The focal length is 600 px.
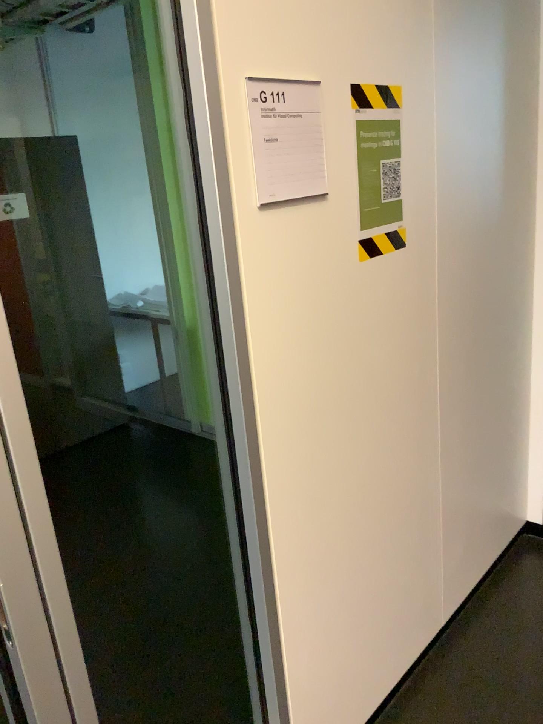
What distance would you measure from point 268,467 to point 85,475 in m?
2.50

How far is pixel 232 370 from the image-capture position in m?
1.14

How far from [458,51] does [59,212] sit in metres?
2.66

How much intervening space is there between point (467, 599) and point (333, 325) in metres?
1.38

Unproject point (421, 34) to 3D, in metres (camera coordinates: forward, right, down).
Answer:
(1.48, 0.37, -0.79)

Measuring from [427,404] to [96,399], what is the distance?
279cm

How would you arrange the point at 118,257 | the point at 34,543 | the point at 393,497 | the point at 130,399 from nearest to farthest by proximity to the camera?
1. the point at 34,543
2. the point at 393,497
3. the point at 130,399
4. the point at 118,257

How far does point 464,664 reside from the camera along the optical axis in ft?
6.25

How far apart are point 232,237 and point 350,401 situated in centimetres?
55

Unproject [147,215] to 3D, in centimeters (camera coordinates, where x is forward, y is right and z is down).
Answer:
(437, -89, -101)

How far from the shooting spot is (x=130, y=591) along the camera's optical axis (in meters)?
2.42

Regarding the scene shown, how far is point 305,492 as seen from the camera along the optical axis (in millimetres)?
1355

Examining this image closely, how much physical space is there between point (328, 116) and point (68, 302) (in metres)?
2.89

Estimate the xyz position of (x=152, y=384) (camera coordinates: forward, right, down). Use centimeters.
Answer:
(441, -86, 22)

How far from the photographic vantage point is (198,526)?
9.26 feet

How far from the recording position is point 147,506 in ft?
9.98

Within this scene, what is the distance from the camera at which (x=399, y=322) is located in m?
1.57

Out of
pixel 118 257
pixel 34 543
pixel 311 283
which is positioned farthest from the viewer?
pixel 118 257

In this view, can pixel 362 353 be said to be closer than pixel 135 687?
Yes

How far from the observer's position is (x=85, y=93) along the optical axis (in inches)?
170

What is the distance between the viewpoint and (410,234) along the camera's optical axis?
5.11 feet

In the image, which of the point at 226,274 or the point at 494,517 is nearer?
the point at 226,274

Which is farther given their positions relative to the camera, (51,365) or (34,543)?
(51,365)
